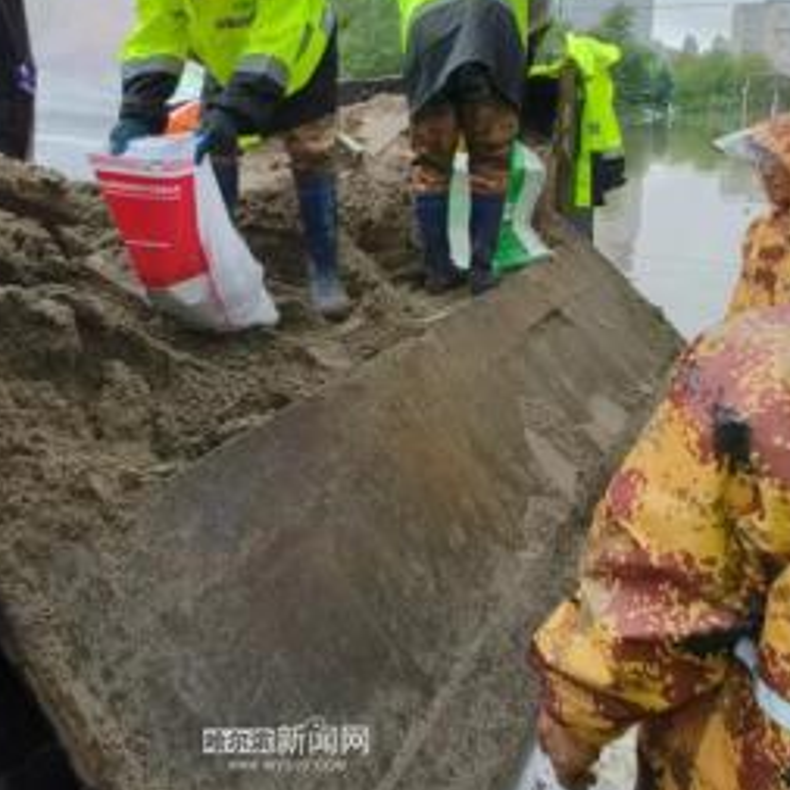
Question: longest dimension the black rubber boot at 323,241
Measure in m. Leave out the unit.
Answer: 0.36

